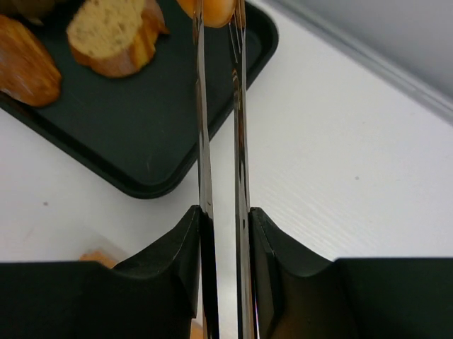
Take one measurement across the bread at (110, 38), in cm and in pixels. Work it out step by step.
Actual size ≈ 8.7 cm
Edges: (68, 38), (156, 38)
Apparent size = 156 − 68 = 88 px
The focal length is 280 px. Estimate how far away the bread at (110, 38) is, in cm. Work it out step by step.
Distance = focal length × actual size / apparent size = 280 × 8.7 / 88 = 27.7 cm
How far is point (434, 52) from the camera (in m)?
0.31
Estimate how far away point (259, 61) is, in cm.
30.2
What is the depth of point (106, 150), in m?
0.28
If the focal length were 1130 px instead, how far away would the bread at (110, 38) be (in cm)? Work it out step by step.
Distance = focal length × actual size / apparent size = 1130 × 8.7 / 88 = 111.7 cm
